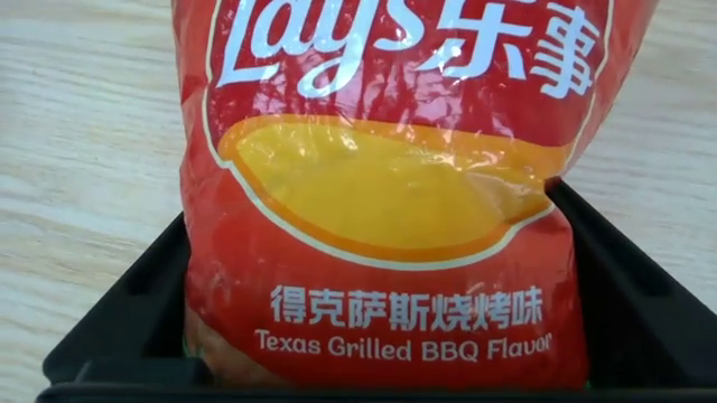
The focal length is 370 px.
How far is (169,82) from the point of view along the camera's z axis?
15.9 cm

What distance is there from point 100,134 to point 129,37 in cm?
4.9

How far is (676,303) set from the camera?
7.3 cm

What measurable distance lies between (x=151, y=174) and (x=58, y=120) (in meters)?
0.057

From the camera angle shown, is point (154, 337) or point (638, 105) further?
point (638, 105)

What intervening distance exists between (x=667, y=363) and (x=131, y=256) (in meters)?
0.167

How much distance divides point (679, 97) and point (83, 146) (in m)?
0.238

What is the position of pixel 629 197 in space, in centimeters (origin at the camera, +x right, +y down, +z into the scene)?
(9.8, -0.2, 13.1)

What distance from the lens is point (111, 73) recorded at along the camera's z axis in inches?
6.51

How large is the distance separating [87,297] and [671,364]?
182 mm

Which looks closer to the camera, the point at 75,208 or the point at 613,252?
the point at 613,252

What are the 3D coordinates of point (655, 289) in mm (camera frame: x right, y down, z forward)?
(64, 18, 78)

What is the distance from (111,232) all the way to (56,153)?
49 millimetres

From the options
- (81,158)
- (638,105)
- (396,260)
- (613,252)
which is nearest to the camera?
(396,260)

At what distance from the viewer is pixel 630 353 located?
74 millimetres

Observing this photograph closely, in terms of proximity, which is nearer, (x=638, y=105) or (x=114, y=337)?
(x=114, y=337)

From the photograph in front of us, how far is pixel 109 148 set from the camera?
0.156 m

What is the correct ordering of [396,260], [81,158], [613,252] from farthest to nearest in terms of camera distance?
[81,158] → [613,252] → [396,260]

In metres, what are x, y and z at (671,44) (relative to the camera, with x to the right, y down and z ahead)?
(0.113, -0.058, 0.131)

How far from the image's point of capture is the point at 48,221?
0.153 meters

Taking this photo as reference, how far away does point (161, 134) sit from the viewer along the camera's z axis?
15.5cm

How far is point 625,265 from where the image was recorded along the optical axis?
8.2 cm

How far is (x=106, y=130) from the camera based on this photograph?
15.9 centimetres
